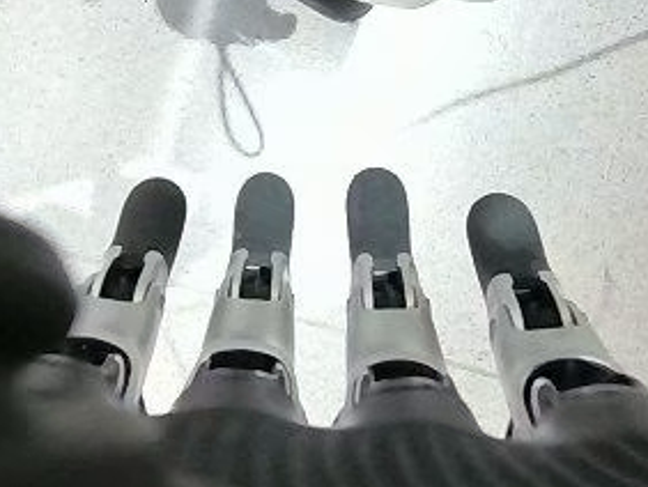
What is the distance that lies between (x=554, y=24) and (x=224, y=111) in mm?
257

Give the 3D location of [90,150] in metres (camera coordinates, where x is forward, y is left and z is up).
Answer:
(0.505, 0.179, 0.072)

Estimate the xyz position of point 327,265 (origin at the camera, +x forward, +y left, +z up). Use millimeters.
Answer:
(541, -1, -16)

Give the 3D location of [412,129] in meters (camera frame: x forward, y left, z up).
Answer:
(0.528, -0.067, 0.088)

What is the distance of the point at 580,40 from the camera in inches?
20.64

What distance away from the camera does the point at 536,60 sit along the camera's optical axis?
525 millimetres

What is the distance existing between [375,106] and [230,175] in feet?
0.404

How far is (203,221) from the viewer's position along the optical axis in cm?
52.5

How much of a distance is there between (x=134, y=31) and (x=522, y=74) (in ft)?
0.969

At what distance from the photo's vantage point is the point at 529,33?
0.521 metres

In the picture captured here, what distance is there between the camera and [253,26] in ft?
1.646

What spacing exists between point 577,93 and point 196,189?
0.985 feet

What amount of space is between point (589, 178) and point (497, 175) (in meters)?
0.071

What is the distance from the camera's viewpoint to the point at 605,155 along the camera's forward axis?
543mm

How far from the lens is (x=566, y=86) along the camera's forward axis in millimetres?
530

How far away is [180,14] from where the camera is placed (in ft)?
1.622

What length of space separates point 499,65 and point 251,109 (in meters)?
0.191

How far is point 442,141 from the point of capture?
1.744 ft
